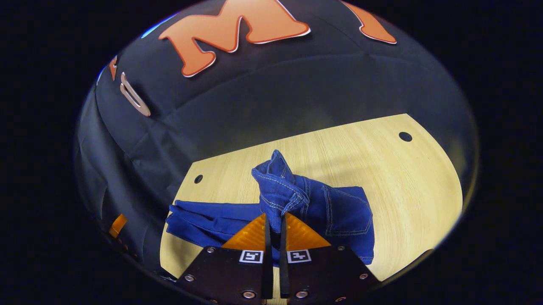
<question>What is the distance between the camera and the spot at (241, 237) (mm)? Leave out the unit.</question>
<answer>91</answer>
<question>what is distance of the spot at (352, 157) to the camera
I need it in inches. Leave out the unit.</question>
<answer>13</answer>
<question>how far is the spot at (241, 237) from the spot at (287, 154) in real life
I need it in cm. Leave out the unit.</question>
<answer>37</answer>
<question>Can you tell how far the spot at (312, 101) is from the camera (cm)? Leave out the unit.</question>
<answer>36</answer>
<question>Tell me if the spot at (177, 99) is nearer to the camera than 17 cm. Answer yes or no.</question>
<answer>No</answer>
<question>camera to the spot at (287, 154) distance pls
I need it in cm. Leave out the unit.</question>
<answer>45</answer>
